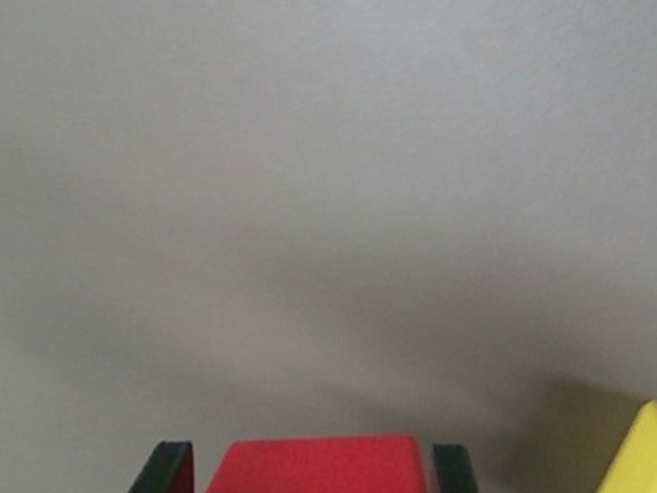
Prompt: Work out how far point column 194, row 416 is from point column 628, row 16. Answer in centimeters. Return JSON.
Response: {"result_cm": 23.9}

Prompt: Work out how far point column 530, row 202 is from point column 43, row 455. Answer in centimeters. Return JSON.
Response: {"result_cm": 24.1}

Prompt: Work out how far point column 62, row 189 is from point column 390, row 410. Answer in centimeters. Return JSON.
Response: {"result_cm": 16.8}

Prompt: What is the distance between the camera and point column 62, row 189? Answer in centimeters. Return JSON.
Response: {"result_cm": 32.6}

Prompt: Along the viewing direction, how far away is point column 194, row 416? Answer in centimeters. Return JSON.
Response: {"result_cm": 33.0}

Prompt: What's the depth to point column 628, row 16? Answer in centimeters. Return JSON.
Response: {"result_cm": 27.0}

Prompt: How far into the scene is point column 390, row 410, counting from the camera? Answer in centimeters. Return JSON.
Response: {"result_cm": 31.2}

